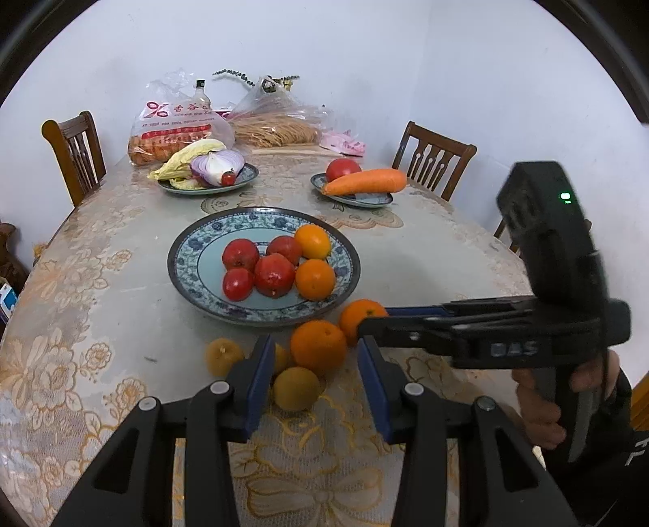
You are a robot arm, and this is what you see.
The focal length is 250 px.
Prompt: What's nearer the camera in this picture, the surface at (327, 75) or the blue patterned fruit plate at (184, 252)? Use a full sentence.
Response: Of the blue patterned fruit plate at (184, 252) and the surface at (327, 75), the one nearer the lens is the blue patterned fruit plate at (184, 252).

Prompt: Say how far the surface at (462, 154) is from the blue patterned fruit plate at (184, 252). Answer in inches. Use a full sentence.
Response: The direct distance between the surface at (462, 154) and the blue patterned fruit plate at (184, 252) works out to 46.9 in.

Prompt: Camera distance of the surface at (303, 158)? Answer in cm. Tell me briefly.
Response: The surface at (303, 158) is at a depth of 59.2 cm.

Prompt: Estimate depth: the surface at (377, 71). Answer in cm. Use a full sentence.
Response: The z-distance from the camera to the surface at (377, 71) is 104.4 cm.

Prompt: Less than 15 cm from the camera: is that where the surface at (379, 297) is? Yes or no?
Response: No.

